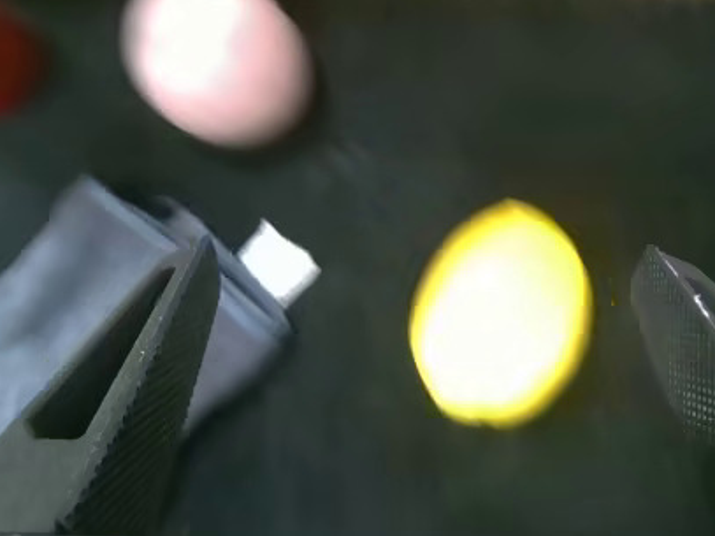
**Quick check: how far is the lemon near (501, 311) from the surface at (211, 132)? Report lengths in inches. No need to be exact.**
5 inches

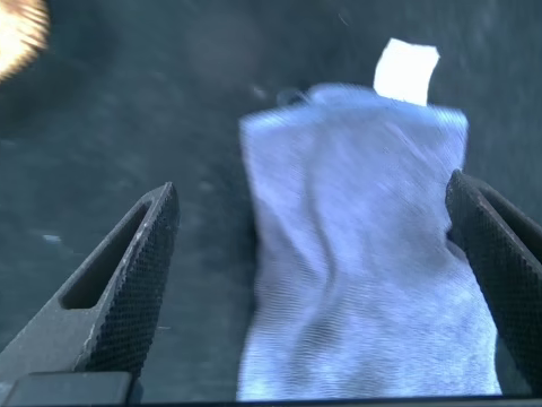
**Quick check: how far is the surface at (211, 154) from the grey cloth near (357, 260)? Report lengths in inches. No need to be exact.**
3 inches

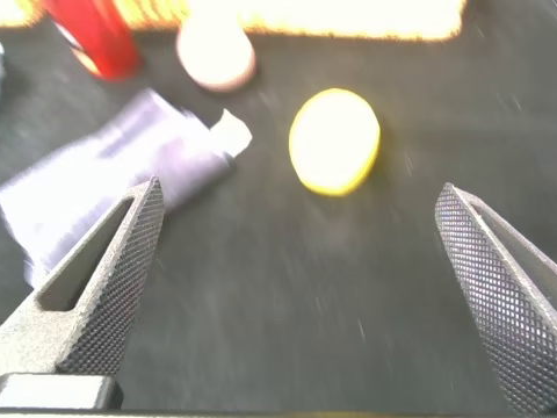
**Quick check: how far is the lemon near (334, 143) from the surface at (132, 344)? Report lengths in inches. No need to be exact.**
8 inches

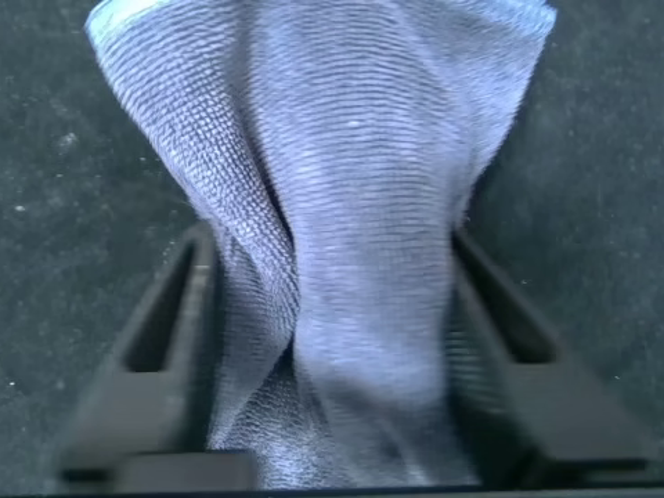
**Quick check: how far is the surface at (91, 417) from the grey-blue cloth near (360, 208)? Report lengths in inches. No need to be exact.**
2 inches

